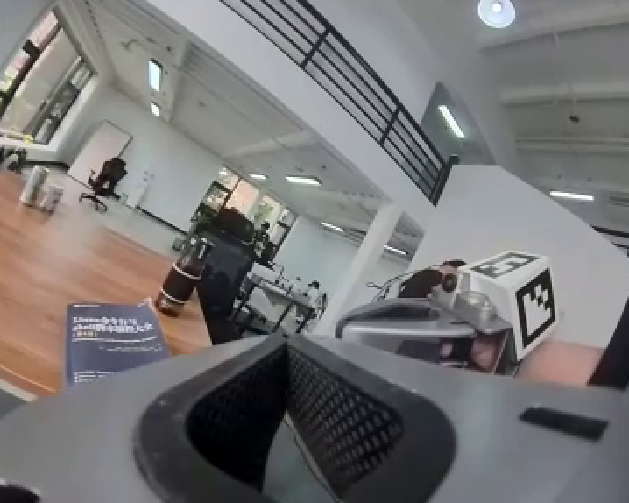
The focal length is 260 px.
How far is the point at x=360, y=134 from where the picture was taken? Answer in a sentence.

Measured from the camera, the point at x=360, y=134 is 301.5 centimeters away.

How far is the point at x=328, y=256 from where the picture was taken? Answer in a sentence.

Measured from the camera, the point at x=328, y=256 is 613.5 centimeters away.

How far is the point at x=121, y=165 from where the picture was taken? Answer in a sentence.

Measured from the camera, the point at x=121, y=165 is 410.4 centimeters away.

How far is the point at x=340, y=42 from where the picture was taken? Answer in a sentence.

Measured from the camera, the point at x=340, y=42 is 266.6 centimeters away.

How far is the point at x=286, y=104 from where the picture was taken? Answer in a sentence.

Measured from the camera, the point at x=286, y=104 is 243.9 centimeters away.

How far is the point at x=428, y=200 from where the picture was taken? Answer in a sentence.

Measured from the camera, the point at x=428, y=200 is 401.6 centimeters away.

